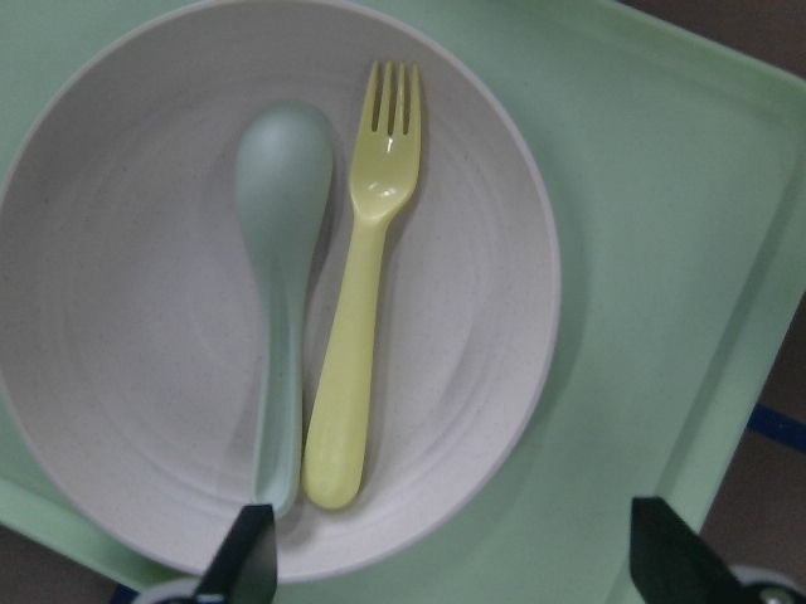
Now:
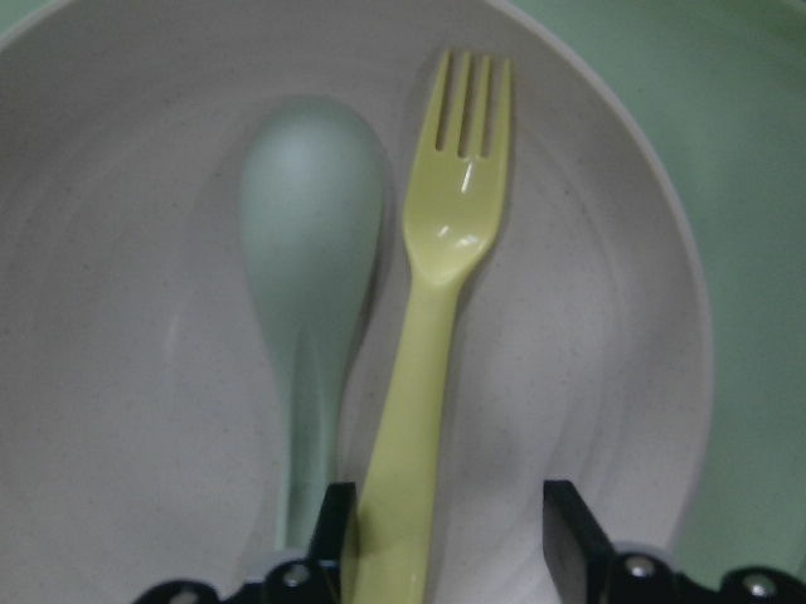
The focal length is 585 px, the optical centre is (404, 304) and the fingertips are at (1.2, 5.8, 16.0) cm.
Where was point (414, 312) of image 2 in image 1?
[355, 242]
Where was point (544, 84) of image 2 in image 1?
[440, 81]
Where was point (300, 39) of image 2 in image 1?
[277, 60]
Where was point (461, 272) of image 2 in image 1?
[388, 214]
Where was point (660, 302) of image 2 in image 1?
[530, 232]
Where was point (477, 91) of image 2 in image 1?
[398, 88]
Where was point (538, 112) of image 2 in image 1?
[440, 101]
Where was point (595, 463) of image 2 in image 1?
[493, 357]
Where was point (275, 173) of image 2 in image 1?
[258, 148]
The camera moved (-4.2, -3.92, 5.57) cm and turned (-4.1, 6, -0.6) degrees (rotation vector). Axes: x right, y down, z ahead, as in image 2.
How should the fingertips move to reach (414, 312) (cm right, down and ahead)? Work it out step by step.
Same point in image 1: (355, 242)
Lens distortion: small
With the camera's turn undone = (355, 242) rotated by (4.1, -6, 0.6) degrees = (293, 197)
Shift in x = 293 - 414 = -121 px
Pixels from centre = 293 - 404 = -111 px
Depth = (focal length × move right - pixels from centre × move ahead) / shift = (585 × (-4.2) - (-111) × 5.57) / (-121) = (-2457 - (-618.27)) / (-121) = -1838.73 / (-121) = 15.2 cm
Right of the camera = (x - centre x) × depth / focal length = (414 - 404) × 15.2 / 585 = 0.3 cm
Down from the camera = (y - centre y) × depth / focal length = (312 - 304) × 15.2 / 585 = 0.2 cm
From the fingertips = (right, down, depth) - fingertips = (0.3, 0.2, 15.2) - (1.2, 5.8, 16.0) = (-0.9, -5.6, -0.8) cm
Between the fingers? no
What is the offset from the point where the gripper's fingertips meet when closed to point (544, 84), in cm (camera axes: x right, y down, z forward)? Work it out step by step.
Same point in image 1: (440, 81)
Lens distortion: small
With the camera's turn undone = (440, 81) rotated by (4.1, -6, 0.6) degrees = (381, 32)
Shift in x = 381 - 544 = -163 px
Pixels from centre = 381 - 404 = -23 px
Depth = (focal length × move right - pixels from centre × move ahead) / shift = (585 × (-4.2) - (-23) × 5.57) / (-163) = (-2457 - (-128.11)) / (-163) = -2328.89 / (-163) = 14.3 cm
Right of the camera = (x - centre x) × depth / focal length = (544 - 404) × 14.3 / 585 = 3.4 cm
Down from the camera = (y - centre y) × depth / focal length = (84 - 304) × 14.3 / 585 = -5.4 cm
From the fingertips = (right, down, depth) - fingertips = (3.4, -5.4, 14.3) - (1.2, 5.8, 16.0) = (2.2, -11.2, -1.7) cm
Between the fingers? no
